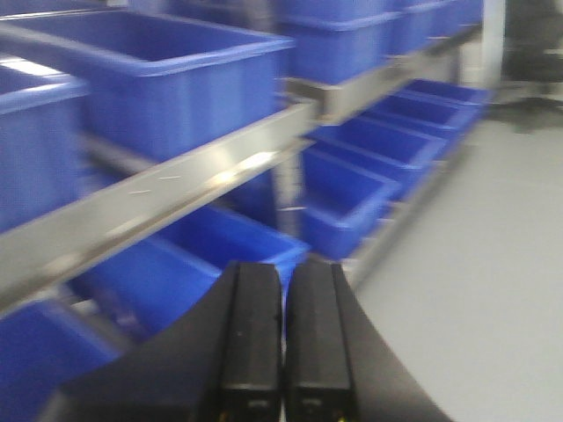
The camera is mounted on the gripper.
From this vantage point, how far off is the surface at (217, 126)? A rough figure will do. Answer: 30 inches
what's the gap in depth from the steel shelf rail at pixel (175, 190) to the surface at (394, 297)
A rough figure will do. Answer: 36 inches
What depth does the camera see the surface at (43, 264) at? A rough figure will do. Answer: 21 inches
closer to camera: the surface at (54, 121) or the surface at (98, 109)? Answer: the surface at (54, 121)
What's the range from the camera to the surface at (43, 76)? A rough figure will do. Answer: 21 inches
Depth estimate for the surface at (498, 295), please. A rough figure will do. Answer: 62 inches
Checking: how far is the steel shelf rail at pixel (175, 190) from the surface at (217, 126)? A rough figure will do. Answer: 6 inches
